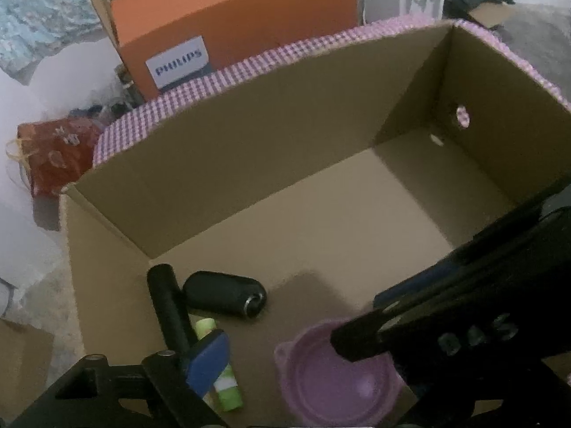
Query: Suppose two grippers wait at opposite side edges of the image. Which one, right or left, has the longer reach to the red bag @ x=58, y=154?
Result: Right.
Query: Rotating the image by a half turn, which half holds the black tube, left or right?
Result: Right.
